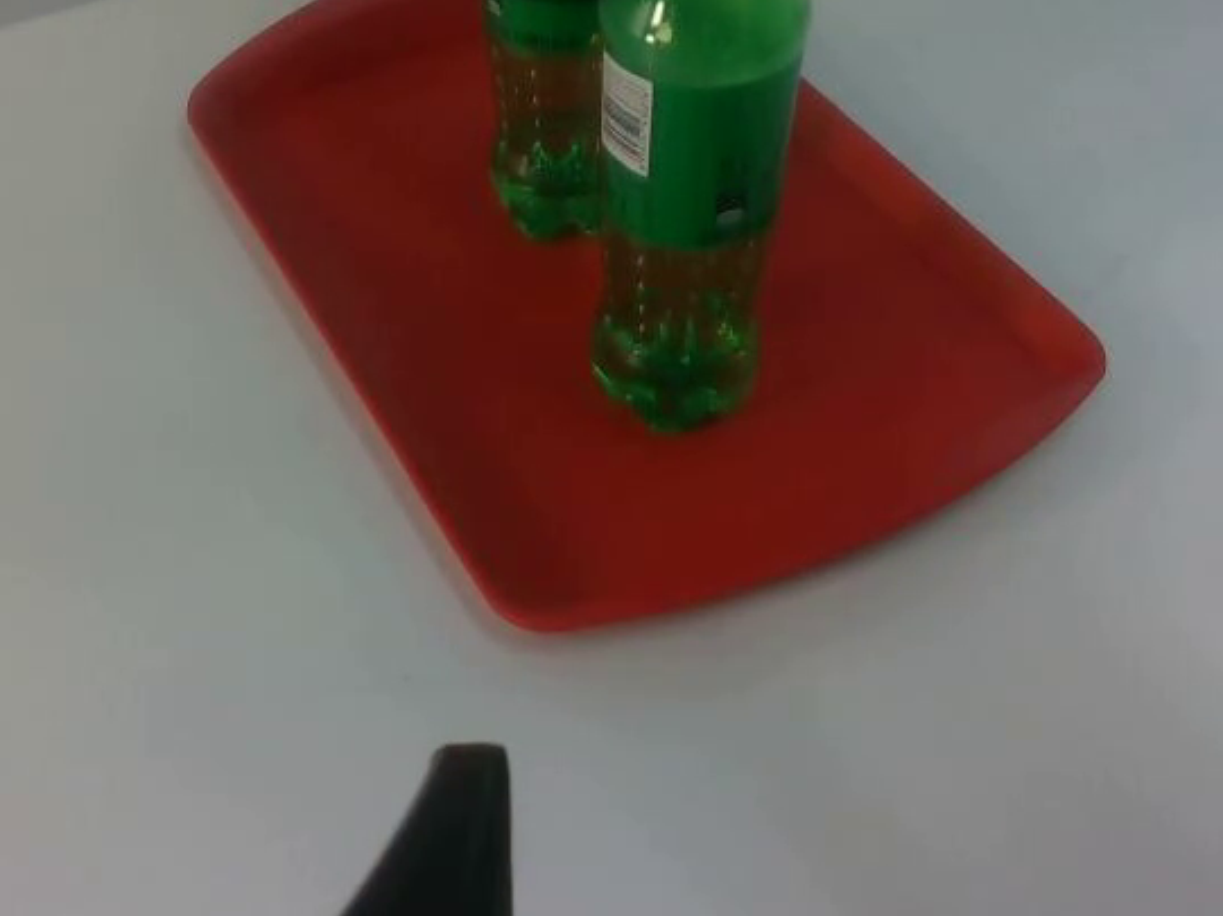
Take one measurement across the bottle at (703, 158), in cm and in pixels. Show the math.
True size ~ 5.5 cm
Endpoints: (603, 157), (782, 160)
Apparent size = sqrt((782 - 603)**2 + (160 - 157)**2) = 179 px
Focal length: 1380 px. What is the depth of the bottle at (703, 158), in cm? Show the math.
Depth = focal length * true size / apparent size = 1380 * 5.5 / 179 = 42.4 cm
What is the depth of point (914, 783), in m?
0.424
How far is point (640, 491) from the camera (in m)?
0.497
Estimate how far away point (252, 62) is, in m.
0.642
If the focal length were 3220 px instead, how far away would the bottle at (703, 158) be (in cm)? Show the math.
Depth = focal length * true size / apparent size = 3220 * 5.5 / 179 = 98.9 cm
